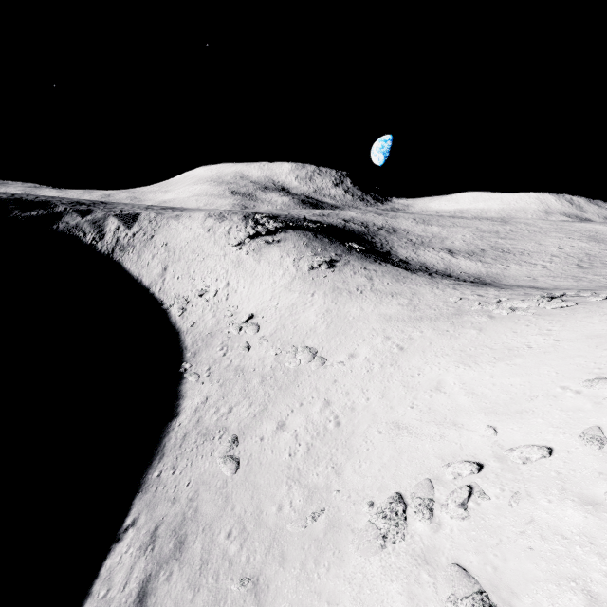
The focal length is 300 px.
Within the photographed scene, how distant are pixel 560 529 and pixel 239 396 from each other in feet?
65.1

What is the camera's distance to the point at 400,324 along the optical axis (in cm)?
2648

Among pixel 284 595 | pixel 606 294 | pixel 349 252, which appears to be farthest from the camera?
pixel 349 252

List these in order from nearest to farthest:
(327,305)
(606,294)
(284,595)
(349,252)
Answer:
(284,595) < (606,294) < (327,305) < (349,252)

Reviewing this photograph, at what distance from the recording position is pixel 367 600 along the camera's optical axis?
8.60m

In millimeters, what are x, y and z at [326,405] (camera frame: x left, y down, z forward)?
(-1520, 6672, 19859)

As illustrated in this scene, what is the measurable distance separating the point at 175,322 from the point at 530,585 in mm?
36107

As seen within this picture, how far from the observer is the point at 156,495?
15.8 meters

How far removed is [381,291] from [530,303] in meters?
14.5

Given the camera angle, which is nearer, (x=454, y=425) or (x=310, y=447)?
(x=454, y=425)

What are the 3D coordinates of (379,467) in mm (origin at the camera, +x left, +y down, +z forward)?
(-3376, 7235, 13422)

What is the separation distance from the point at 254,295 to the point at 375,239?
120 feet

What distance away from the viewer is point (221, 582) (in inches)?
428

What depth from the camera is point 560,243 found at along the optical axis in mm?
59531

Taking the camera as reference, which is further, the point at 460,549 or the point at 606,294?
the point at 606,294

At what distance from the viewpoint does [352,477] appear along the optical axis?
13.5 metres

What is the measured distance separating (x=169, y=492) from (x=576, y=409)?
1875cm

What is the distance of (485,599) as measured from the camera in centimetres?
740

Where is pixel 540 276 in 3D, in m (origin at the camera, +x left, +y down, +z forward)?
(-33.50, -3.83, 42.97)

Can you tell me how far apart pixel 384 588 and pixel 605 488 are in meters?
6.78

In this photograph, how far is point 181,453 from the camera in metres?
18.8

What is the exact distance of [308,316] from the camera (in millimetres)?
32938

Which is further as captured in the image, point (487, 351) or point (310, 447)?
point (487, 351)
